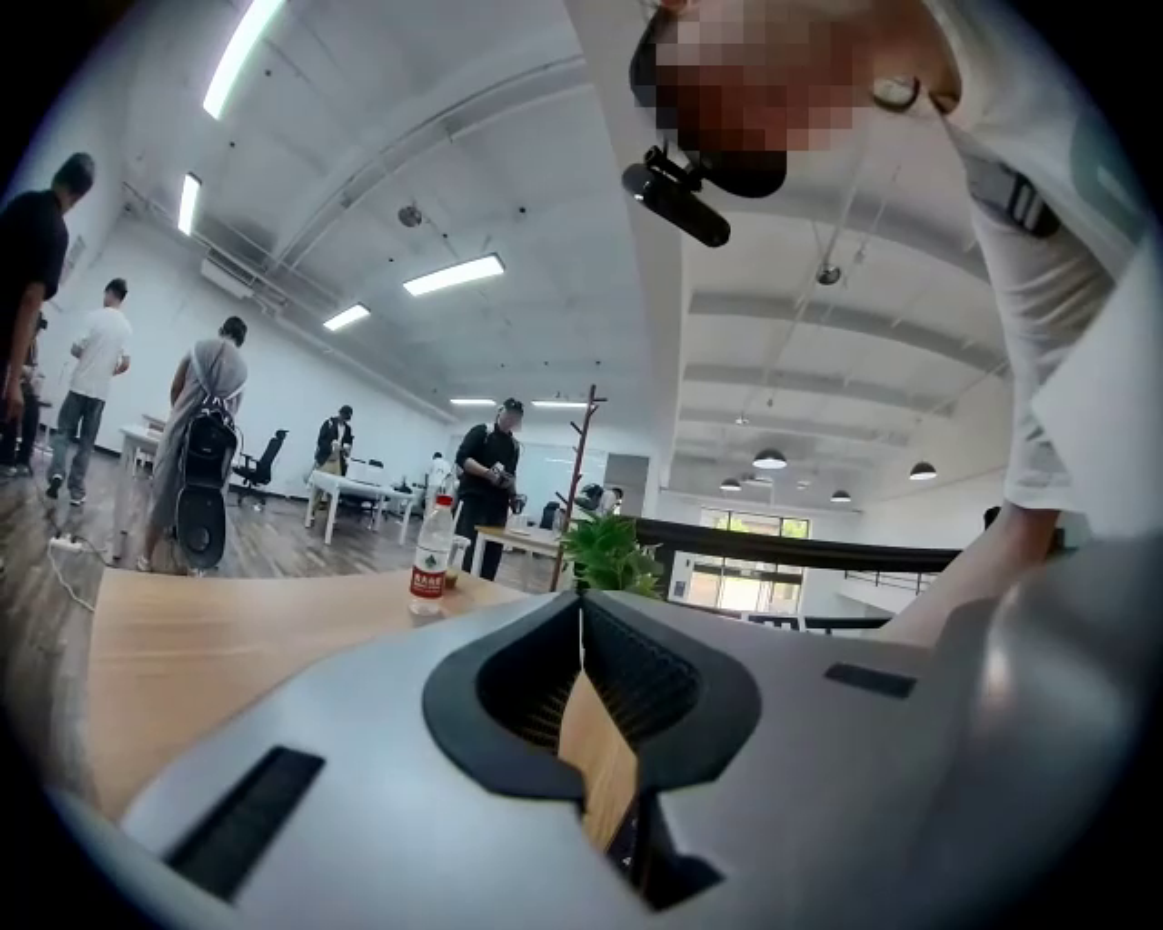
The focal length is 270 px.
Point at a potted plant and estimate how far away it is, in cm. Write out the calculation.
Location: (604, 547)
Endpoints: (564, 546), (654, 559)
Size in pixels = √((654 - 564)² + (559 - 546)²) = 91 px
Actual size ≈ 18.6 cm
Depth = focal length · actual size / size in pixels = 270 · 18.6 / 91 = 55.2 cm
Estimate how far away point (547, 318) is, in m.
3.936
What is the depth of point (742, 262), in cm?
236.3
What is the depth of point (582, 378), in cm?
568.7
